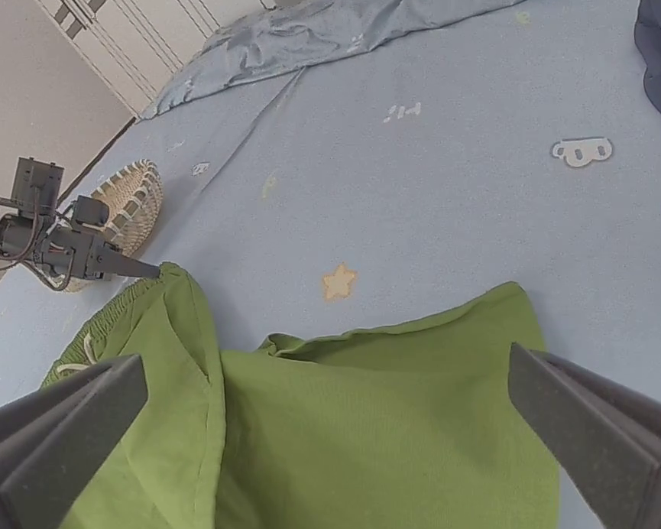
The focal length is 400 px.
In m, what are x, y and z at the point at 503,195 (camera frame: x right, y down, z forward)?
(0.146, -0.053, 0.314)

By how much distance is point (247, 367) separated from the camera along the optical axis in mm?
297

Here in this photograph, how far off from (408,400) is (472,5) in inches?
22.29

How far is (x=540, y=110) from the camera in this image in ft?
1.117

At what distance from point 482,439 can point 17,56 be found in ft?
12.951

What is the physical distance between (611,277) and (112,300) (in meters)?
0.484

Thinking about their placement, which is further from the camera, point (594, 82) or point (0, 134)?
point (0, 134)

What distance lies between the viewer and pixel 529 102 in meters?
0.353

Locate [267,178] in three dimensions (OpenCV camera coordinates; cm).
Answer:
(-8.8, -11.6, 53.3)

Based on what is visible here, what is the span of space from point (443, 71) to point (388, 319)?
1.132ft

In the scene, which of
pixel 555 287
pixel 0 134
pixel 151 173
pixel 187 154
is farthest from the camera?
pixel 0 134

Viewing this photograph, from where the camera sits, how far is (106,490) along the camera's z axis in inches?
12.83

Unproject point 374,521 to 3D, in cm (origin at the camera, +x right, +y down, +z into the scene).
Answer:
(2.5, 15.1, 21.9)

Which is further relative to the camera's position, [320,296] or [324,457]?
[320,296]

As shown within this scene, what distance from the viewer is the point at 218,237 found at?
1.657 ft

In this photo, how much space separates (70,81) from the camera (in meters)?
2.812

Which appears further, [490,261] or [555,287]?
[490,261]

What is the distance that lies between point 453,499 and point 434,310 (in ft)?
0.430

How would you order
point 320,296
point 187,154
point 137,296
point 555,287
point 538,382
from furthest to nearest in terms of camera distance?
point 187,154 → point 137,296 → point 320,296 → point 555,287 → point 538,382

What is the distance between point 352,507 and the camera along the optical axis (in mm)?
230

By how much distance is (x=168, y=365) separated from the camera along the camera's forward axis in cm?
32.5

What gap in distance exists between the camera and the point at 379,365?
0.880ft

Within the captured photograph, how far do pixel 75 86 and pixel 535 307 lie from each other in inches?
151.60
